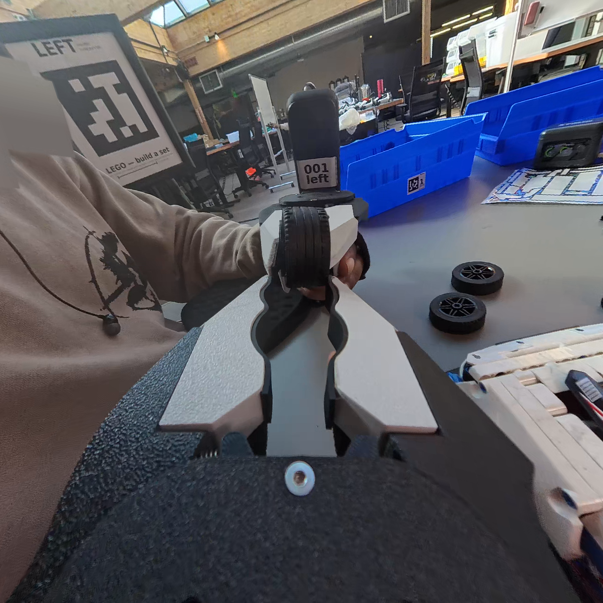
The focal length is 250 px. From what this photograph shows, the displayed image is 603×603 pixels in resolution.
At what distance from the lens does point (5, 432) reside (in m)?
0.143

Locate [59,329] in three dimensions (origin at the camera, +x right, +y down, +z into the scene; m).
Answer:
(-0.181, 0.021, 0.189)

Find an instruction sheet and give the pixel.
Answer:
[548, 186]

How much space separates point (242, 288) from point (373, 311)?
0.269 metres

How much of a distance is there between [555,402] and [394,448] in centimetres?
10.7

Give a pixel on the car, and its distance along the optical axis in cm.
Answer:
(535,391), 12.1 cm

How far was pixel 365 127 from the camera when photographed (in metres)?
2.326

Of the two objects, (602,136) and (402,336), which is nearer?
(402,336)

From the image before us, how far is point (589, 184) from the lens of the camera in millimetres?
353

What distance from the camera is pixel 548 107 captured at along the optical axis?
1.417ft

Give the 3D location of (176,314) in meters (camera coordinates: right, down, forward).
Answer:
(-0.180, 0.019, 0.366)

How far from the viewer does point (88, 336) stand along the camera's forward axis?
0.207 m

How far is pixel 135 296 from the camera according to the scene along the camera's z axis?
0.277 meters

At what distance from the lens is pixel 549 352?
0.135m

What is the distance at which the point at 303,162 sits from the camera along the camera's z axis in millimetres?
248

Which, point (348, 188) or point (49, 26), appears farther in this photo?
point (49, 26)

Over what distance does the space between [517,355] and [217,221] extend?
1.219 feet

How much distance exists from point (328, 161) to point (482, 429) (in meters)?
0.249

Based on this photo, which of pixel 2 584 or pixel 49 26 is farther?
pixel 49 26
